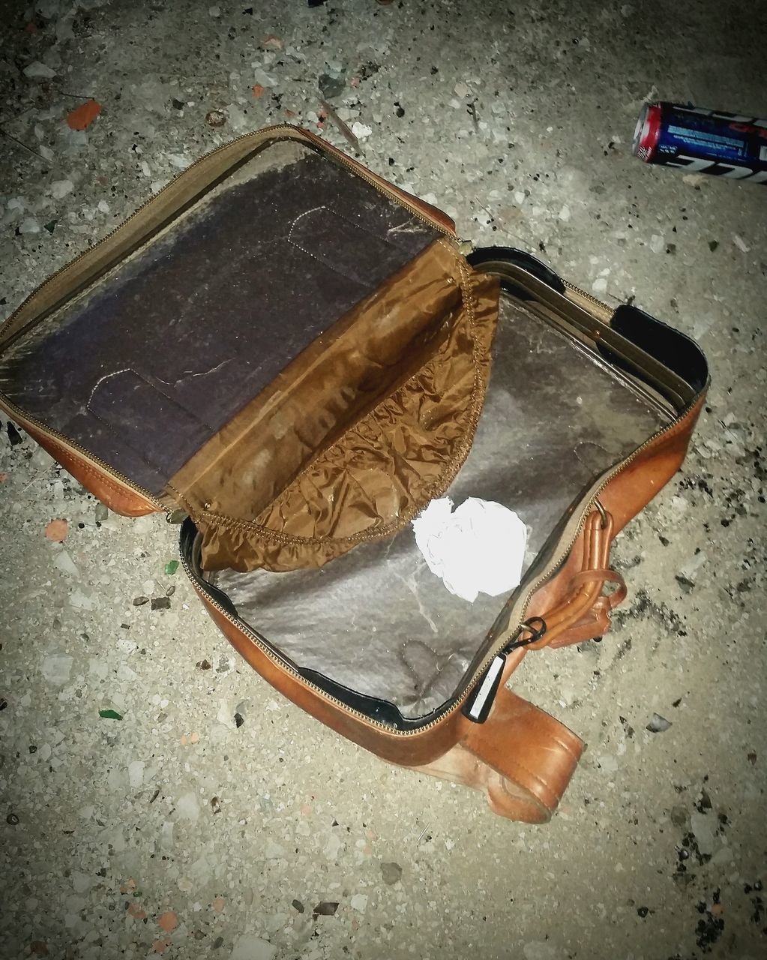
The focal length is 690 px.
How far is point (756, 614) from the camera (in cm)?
71.7
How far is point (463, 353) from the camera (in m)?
0.671
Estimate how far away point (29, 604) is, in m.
0.690
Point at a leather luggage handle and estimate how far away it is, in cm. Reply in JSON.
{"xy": [585, 586], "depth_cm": 58.7}
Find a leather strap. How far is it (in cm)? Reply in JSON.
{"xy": [513, 758], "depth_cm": 61.2}
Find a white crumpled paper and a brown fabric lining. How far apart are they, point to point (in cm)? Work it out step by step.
White crumpled paper: pixel (472, 545), depth ≈ 63.6 cm
Brown fabric lining: pixel (350, 425), depth ≈ 62.9 cm
Difference across the image ≈ 15.7 cm
Depth difference = 63.6 - 62.9 = 0.7 cm
Straight-line distance = √(difference across the image² + depth difference²) = √(15.7² + 0.7²) = 15.7 cm
